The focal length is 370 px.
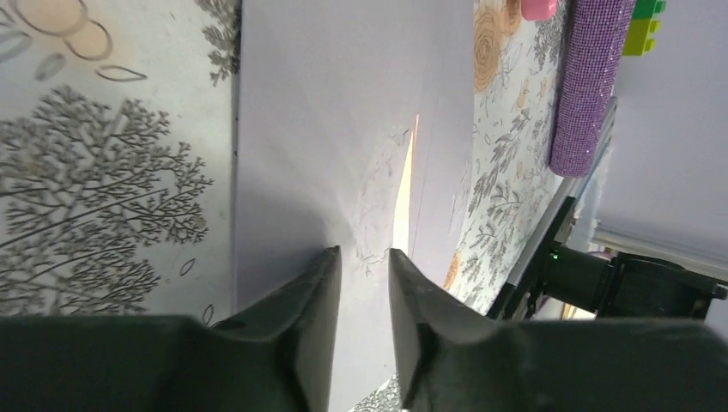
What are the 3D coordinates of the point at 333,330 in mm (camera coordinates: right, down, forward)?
(-13, 50, 151)

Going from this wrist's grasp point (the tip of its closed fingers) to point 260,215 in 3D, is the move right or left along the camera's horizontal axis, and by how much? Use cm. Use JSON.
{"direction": "left", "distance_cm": 3.3}

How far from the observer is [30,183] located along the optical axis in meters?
0.076

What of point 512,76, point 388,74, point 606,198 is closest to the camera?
point 388,74

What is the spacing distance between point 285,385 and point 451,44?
17.2 cm

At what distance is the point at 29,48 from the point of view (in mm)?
71

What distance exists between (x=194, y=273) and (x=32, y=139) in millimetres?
51

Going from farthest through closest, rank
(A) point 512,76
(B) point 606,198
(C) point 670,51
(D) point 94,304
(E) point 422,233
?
(B) point 606,198
(C) point 670,51
(A) point 512,76
(E) point 422,233
(D) point 94,304

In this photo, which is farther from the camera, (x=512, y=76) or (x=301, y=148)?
(x=512, y=76)

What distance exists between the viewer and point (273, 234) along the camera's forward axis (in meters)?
0.128

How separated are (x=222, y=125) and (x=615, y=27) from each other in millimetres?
317

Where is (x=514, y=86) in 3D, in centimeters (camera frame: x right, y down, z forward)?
(10.3, -8.6, 25.5)

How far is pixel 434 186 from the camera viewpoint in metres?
0.205

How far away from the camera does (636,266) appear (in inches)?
14.47

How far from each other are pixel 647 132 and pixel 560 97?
13.51 inches

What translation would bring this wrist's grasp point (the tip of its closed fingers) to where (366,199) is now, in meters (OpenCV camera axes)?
(0.002, -0.023, 0.013)

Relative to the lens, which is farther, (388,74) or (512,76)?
(512,76)

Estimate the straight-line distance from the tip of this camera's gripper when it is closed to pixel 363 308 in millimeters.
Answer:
46

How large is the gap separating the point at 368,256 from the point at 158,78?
114 millimetres

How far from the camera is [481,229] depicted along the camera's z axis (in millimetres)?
277

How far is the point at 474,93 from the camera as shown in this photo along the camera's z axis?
21.2cm

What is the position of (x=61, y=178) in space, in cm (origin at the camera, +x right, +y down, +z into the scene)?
(-6.7, -0.7, 8.0)

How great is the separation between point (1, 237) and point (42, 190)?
0.039ft

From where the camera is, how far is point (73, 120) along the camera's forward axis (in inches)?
3.10

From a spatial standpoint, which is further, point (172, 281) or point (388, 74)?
point (388, 74)

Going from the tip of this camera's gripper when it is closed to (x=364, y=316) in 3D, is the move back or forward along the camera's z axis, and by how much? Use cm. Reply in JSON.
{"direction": "forward", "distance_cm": 3.6}

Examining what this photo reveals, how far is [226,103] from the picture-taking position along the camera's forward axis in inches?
4.06
